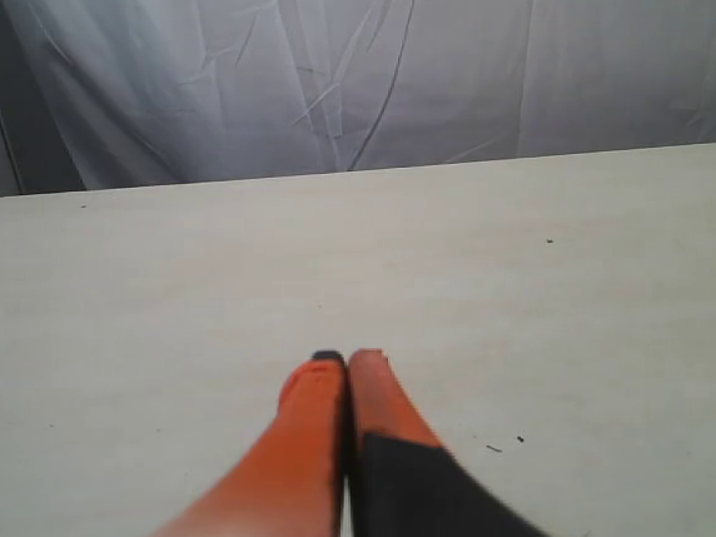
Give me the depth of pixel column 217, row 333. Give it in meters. Approximately 0.446 meters
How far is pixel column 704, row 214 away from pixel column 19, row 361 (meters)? Approximately 0.596 meters
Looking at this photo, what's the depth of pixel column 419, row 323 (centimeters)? Approximately 45.5 centimeters
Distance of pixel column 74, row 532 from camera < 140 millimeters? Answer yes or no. No
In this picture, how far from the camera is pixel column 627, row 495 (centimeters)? Approximately 33.3 centimeters
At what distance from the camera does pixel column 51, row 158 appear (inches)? Approximately 35.9 inches
